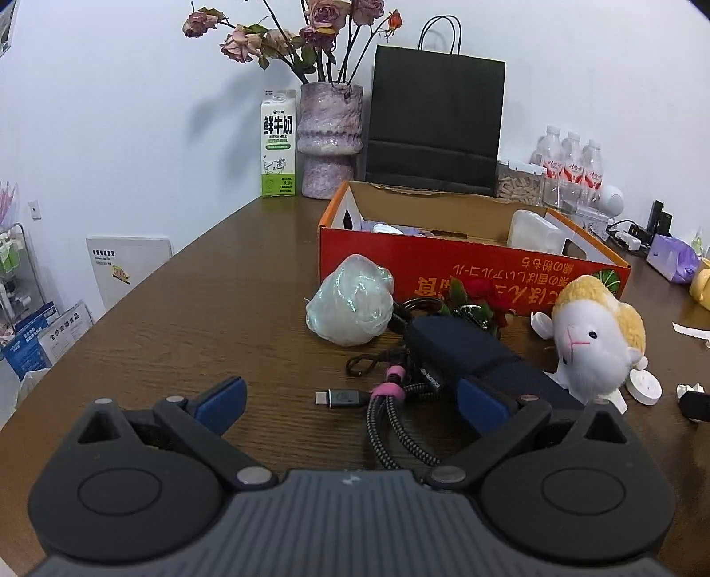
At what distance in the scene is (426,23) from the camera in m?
0.516

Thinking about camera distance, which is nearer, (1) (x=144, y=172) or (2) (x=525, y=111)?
(2) (x=525, y=111)

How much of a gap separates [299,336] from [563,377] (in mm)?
204

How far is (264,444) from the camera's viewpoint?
0.568ft

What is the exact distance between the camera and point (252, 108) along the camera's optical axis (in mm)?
677

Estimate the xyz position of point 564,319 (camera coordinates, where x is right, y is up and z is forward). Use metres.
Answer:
(0.154, -0.016, 0.205)

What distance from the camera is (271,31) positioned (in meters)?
0.493

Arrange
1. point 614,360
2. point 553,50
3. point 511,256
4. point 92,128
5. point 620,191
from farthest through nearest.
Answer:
1. point 92,128
2. point 620,191
3. point 553,50
4. point 511,256
5. point 614,360

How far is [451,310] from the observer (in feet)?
0.798

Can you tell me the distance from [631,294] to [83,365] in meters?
0.673

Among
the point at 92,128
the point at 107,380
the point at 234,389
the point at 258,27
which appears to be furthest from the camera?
the point at 92,128

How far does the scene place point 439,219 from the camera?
486 millimetres

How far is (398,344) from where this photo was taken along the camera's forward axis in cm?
26.1

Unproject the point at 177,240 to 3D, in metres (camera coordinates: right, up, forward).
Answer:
(-0.519, 0.169, 0.877)

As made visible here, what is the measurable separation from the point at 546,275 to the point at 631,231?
0.689 m

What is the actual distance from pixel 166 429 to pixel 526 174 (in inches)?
27.54

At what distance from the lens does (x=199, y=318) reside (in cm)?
27.8

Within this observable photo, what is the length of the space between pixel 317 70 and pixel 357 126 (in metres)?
0.141

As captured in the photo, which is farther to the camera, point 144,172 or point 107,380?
point 144,172

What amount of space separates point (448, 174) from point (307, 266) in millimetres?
384

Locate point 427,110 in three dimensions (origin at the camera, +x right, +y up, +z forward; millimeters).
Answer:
(141, 354, 548)

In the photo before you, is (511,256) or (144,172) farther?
(144,172)

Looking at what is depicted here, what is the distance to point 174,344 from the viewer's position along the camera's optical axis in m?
0.244
